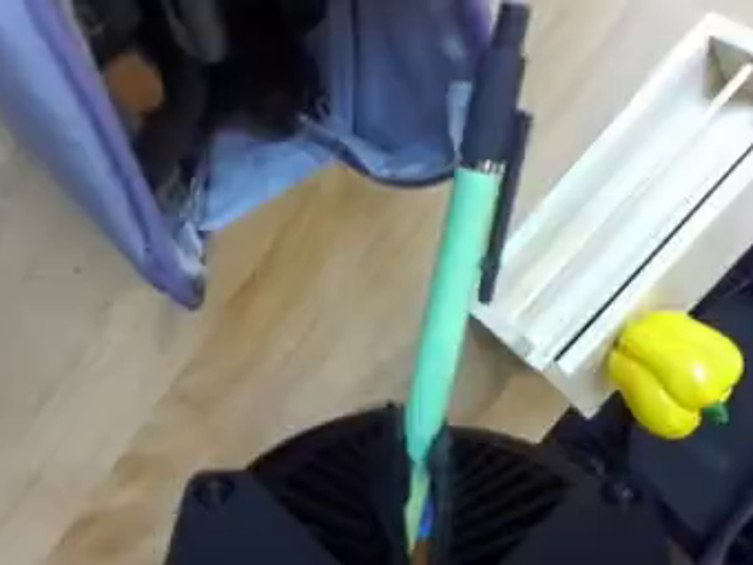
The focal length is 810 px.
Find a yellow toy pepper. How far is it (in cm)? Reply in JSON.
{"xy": [676, 368], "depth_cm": 38.5}
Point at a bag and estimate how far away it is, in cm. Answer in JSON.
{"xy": [71, 134], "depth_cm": 15.8}
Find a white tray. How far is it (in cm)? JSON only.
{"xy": [665, 200], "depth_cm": 40.6}
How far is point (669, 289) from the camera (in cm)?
41.6
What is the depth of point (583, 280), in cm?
40.4
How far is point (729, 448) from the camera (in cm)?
125.8
